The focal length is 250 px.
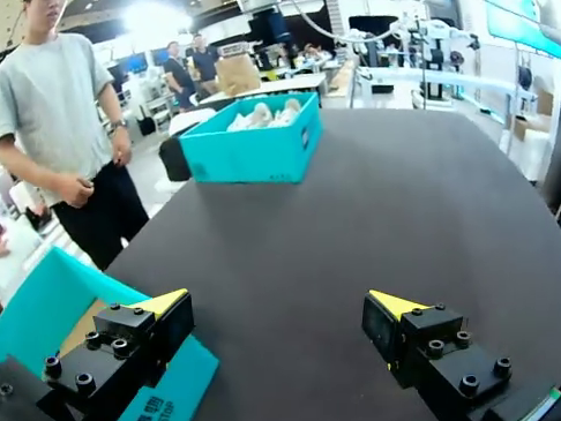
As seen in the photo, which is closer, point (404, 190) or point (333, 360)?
point (333, 360)

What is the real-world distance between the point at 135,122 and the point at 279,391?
6015 millimetres

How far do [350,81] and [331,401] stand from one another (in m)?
3.668

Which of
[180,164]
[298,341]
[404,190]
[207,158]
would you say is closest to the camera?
[298,341]

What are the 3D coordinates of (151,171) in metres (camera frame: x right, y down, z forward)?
(-1.769, -0.528, 3.000)

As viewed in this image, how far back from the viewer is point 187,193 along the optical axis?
613 mm

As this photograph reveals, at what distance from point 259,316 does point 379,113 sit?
91.7cm

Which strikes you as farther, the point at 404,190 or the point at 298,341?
the point at 404,190

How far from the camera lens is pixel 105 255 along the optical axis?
2.479ft

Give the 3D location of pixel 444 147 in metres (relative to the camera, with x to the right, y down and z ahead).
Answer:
(0.494, -0.186, 0.594)

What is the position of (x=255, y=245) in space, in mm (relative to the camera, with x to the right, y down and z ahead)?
(-43, 61, 423)

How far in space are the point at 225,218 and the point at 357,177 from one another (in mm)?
309

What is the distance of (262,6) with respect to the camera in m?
0.417

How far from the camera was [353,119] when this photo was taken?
2.846ft

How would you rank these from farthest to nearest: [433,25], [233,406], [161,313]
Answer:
[433,25]
[233,406]
[161,313]

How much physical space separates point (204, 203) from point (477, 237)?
22.83 inches

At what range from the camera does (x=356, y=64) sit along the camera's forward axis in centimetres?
398.4

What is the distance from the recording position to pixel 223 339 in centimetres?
28.5

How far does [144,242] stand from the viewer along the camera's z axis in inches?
18.69

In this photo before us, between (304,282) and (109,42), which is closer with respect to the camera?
(304,282)

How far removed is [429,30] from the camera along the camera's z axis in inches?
72.20

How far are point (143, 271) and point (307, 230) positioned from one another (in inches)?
12.63

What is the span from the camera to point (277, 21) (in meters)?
0.457
